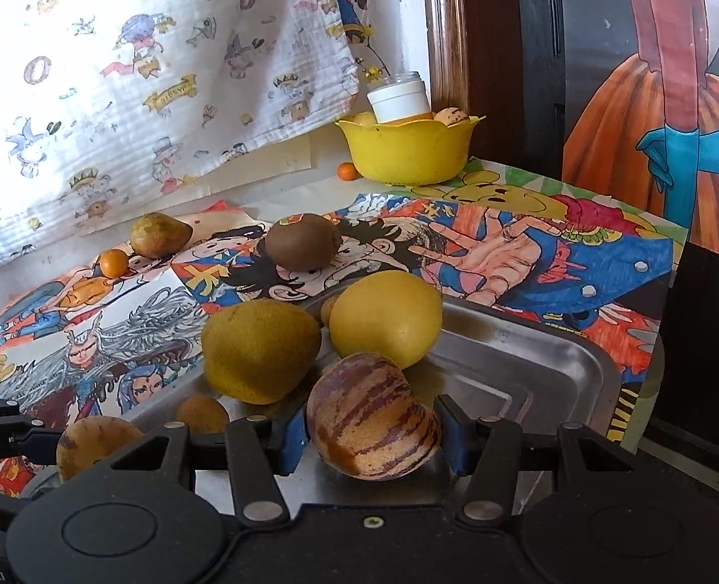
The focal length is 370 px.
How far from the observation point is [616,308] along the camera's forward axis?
0.216 m

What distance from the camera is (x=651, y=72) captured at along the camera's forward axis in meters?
0.448

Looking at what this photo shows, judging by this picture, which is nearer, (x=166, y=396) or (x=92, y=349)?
(x=166, y=396)

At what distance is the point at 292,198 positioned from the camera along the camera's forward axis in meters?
0.539

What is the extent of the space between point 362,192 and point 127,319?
1.200 feet

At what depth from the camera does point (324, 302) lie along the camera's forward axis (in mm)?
262

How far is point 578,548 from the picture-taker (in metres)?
0.039

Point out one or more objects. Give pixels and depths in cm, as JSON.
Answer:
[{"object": "tray", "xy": [546, 363], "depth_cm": 19.1}]

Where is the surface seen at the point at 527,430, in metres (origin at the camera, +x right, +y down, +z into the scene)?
(0.080, 0.065, 0.157)

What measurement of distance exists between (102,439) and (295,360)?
10.2 centimetres

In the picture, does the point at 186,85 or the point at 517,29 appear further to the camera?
the point at 517,29

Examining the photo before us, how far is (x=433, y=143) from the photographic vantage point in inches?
18.12

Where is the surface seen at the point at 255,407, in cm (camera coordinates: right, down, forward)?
(-5.7, 6.2, 19.3)

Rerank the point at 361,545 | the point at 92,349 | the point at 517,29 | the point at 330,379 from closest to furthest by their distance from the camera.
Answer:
the point at 361,545
the point at 330,379
the point at 92,349
the point at 517,29

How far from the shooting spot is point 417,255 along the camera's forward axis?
343mm

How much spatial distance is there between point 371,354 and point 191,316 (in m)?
0.204

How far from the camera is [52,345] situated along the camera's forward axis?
0.251m

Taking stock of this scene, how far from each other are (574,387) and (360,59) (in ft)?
1.844
